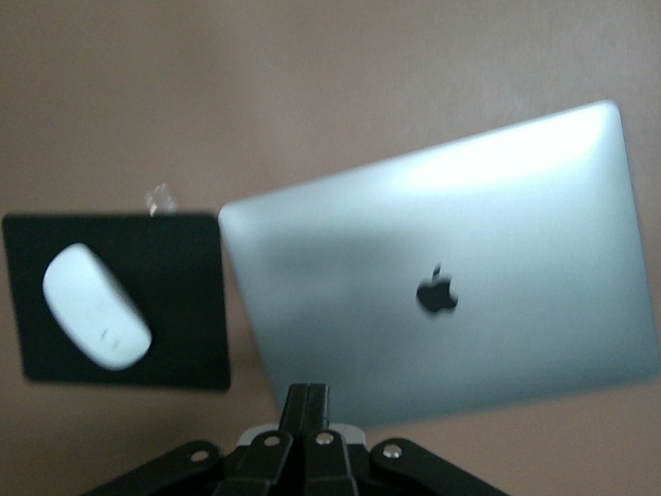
So how far away from us is the surface at (503, 255) in this picture, in metres? No need to be exact. Use a full sentence.
Answer:
The estimated depth of the surface at (503, 255) from the camera is 0.31 meters.
The surface at (133, 305) is how far from the surface at (503, 255), in metres? No need to be exact. Use a full sentence.
Answer:
The 3D distance between the surface at (503, 255) and the surface at (133, 305) comes to 0.31 meters.
In this image, is the surface at (361, 426) over 0.7 meters away from the camera? Answer yes or no.
Answer:
no
How far is it from the surface at (361, 426) over to the surface at (273, 94), in metres? No need to be exact. Use a full sentence.
Answer:
Measured in 3D, the distance from the surface at (361, 426) to the surface at (273, 94) is 0.28 meters.
In the actual world, the surface at (383, 30) is how far from the surface at (585, 287), in metres? No need to be exact. Use a full sentence.
Answer:
The distance from the surface at (383, 30) to the surface at (585, 287) is 0.24 meters.
Depth to the surface at (441, 449), please. Answer in metres. No need to be exact. Use a full sentence.
Answer:
From where the picture was taken, the surface at (441, 449) is about 0.34 meters away.
